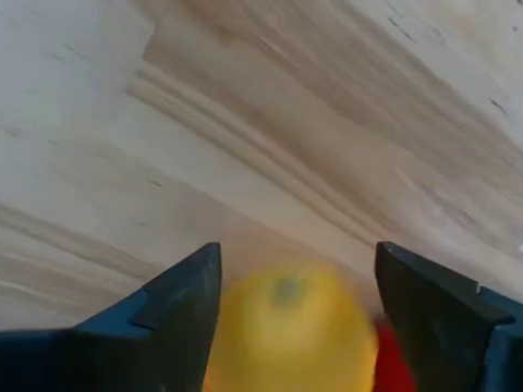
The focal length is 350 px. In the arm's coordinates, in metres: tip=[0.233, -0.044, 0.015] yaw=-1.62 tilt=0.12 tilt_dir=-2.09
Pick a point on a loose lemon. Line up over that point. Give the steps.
Loose lemon: pixel (289, 326)
Where the gripper would land: (292, 216)
Offset right in the image: about -0.002 m
Offset up in the image: about -0.043 m
Image right, in the arm's axes = (cos(yaw), sin(yaw)) = (cos(-1.62), sin(-1.62)) = (-0.049, -0.999)
Image up, in the arm's axes = (-sin(yaw), cos(yaw)) = (0.999, -0.049)
Move = offset right * image right + offset up * image up = -0.002 * (-0.049, -0.999) + (-0.043) * (0.999, -0.049) = (-0.043, 0.004) m
Goal = tip + move = (0.233, -0.044) + (-0.043, 0.004) = (0.190, -0.040) m
Length of the move = sqrt((-0.043)^2 + 0.004^2) = 0.043 m
Lined up before moving (within 0.02 m)? 0.043 >= 0.02, so no
